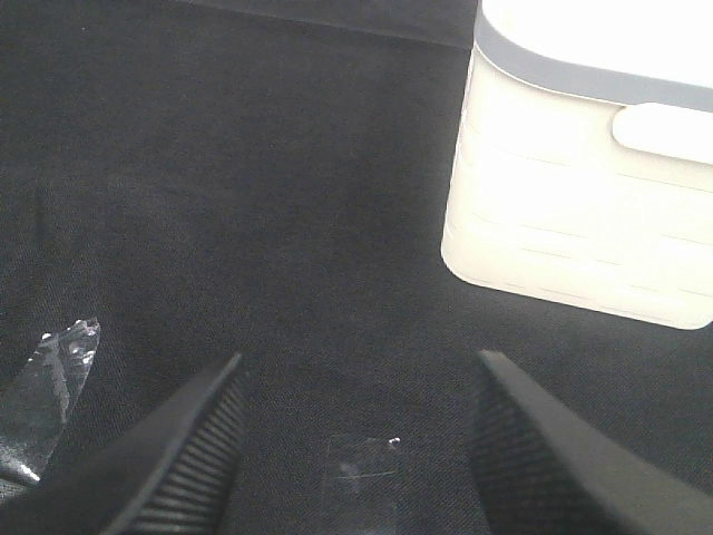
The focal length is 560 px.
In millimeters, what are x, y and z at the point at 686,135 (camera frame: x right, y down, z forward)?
(171, -58, 291)

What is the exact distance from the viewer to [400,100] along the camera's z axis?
1.917 feet

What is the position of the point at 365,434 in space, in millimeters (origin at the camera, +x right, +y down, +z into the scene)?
(6, 120, 361)

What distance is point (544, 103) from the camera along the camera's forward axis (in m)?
0.298

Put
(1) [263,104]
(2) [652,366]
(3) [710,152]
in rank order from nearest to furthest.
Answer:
1. (3) [710,152]
2. (2) [652,366]
3. (1) [263,104]

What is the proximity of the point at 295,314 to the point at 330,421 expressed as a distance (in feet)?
0.278

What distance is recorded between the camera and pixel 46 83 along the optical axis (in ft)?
1.817

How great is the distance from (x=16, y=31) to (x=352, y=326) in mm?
502

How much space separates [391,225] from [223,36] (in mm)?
323

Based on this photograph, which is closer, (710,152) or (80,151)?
(710,152)

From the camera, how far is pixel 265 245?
0.451 metres

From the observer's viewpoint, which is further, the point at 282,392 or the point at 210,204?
the point at 210,204

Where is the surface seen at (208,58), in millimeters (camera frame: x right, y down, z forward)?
(-159, -204, 603)

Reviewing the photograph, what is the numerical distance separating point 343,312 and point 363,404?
7.2cm

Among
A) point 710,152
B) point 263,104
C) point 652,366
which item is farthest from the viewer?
point 263,104

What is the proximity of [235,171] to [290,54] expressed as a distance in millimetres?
192

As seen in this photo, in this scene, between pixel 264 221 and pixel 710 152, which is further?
pixel 264 221

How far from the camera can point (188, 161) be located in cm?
50.4

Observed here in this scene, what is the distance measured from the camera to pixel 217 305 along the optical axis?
412 mm

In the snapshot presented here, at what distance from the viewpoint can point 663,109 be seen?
28.4 cm

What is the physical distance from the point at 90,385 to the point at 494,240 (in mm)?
288

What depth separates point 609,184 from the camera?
0.331 metres

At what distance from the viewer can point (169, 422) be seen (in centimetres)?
8.7
